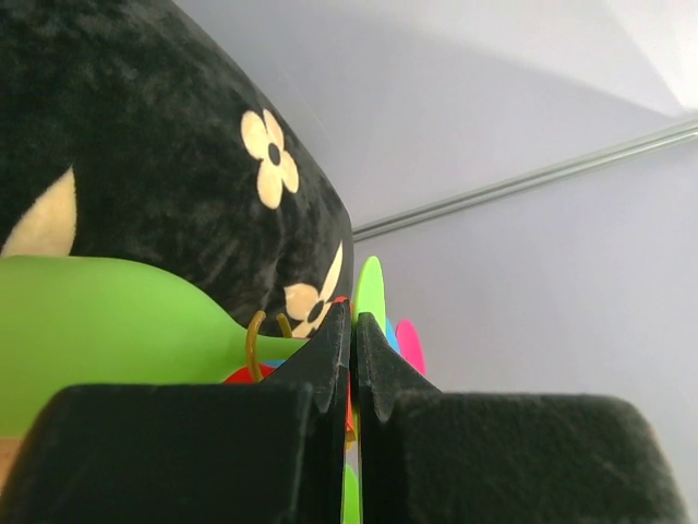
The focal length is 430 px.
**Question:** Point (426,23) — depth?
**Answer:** 57.3cm

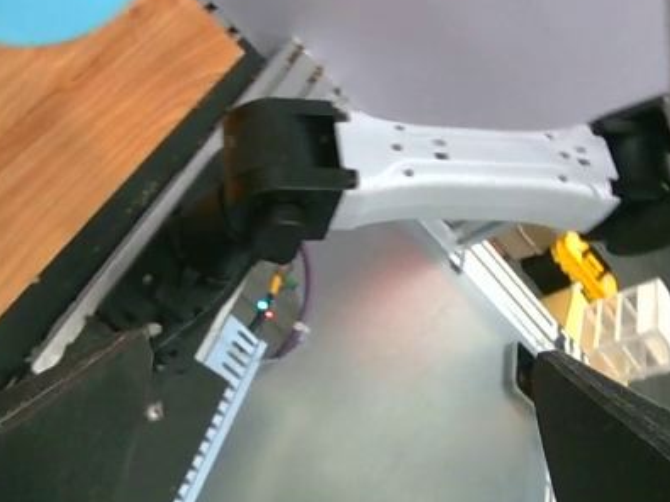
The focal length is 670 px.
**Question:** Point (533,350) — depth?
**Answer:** 80.4cm

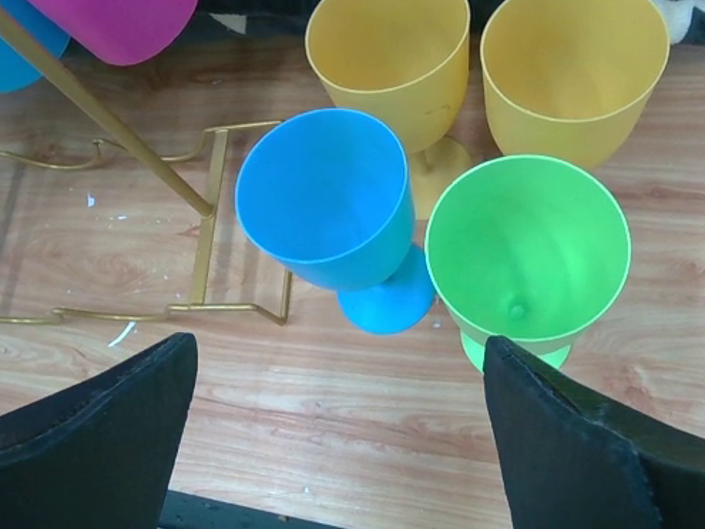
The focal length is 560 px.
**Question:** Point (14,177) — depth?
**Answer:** 54.7cm

